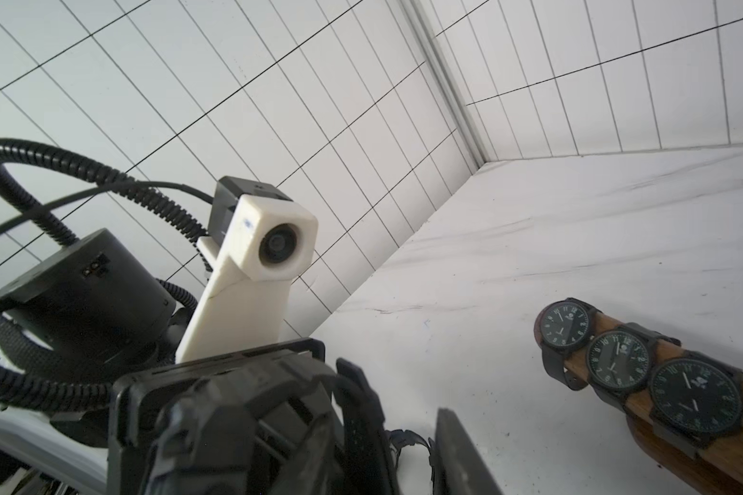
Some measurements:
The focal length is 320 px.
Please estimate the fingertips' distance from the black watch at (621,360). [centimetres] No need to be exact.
The distance from the fingertips to the black watch at (621,360) is 21cm.

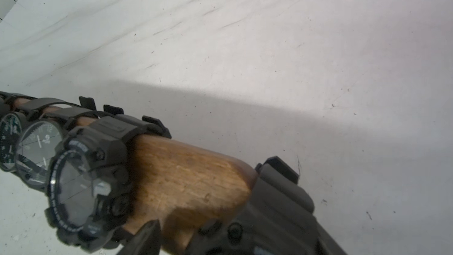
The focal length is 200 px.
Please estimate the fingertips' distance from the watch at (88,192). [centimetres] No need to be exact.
The distance from the fingertips to the watch at (88,192) is 7cm.

